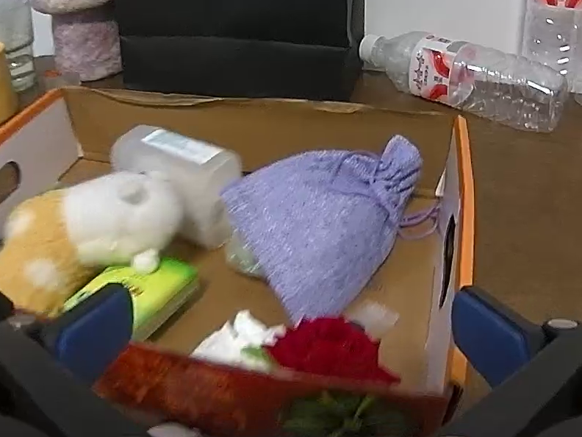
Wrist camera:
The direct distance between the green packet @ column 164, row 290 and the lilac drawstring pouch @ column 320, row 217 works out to 9.6 centimetres.
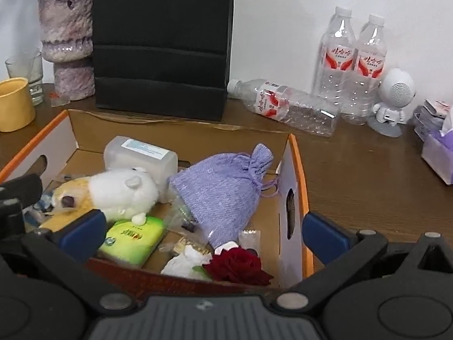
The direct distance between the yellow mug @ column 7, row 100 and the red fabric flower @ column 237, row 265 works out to 48.3 centimetres.
